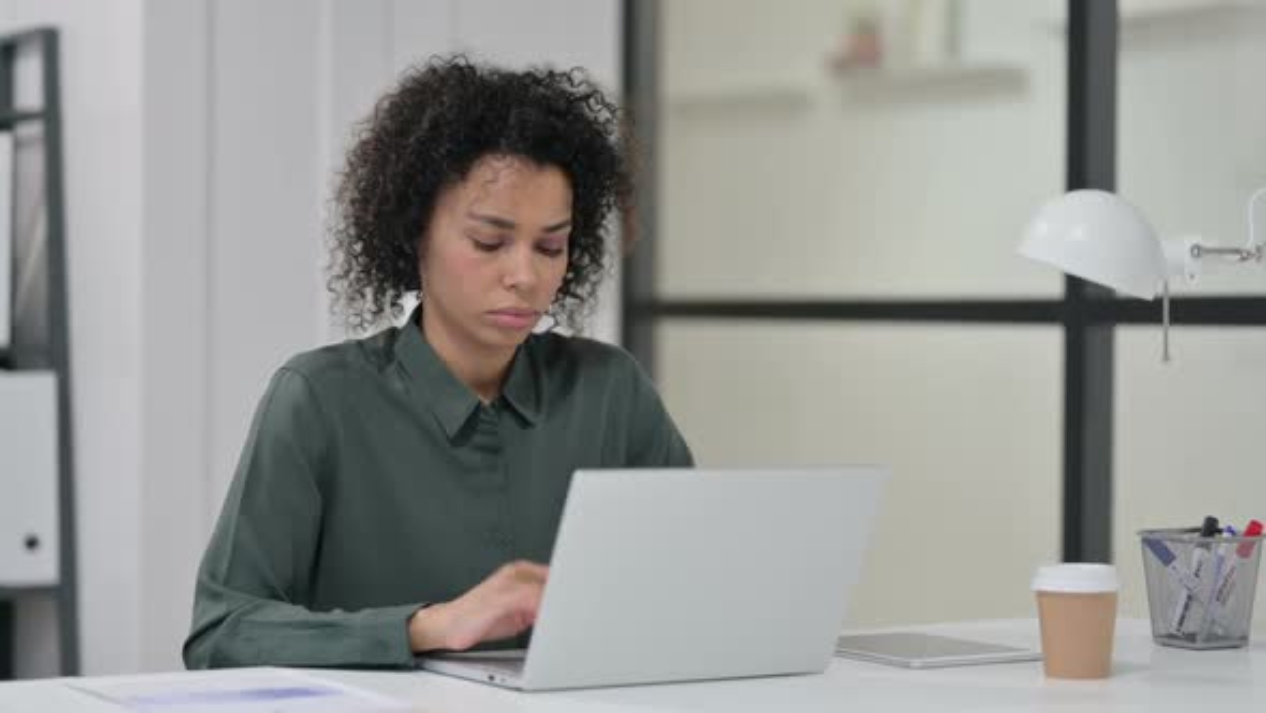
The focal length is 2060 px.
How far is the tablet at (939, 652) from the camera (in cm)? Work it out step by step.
Edge pixels: (835, 651), (1037, 651)
True span across the view ≈ 20.9 cm
Span in the image = 1037 − 835 = 202 px
Distance = focal length × true span / span in the image = 2060 × 20.9 / 202 = 213.1 cm
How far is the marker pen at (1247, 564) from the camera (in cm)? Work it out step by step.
Edge pixels: (1265, 523), (1247, 632)
True span across the view ≈ 12.4 cm
Span in the image = √((1265 − 1247)² + (632 − 523)²) = 110 px
Distance = focal length × true span / span in the image = 2060 × 12.4 / 110 = 232.2 cm
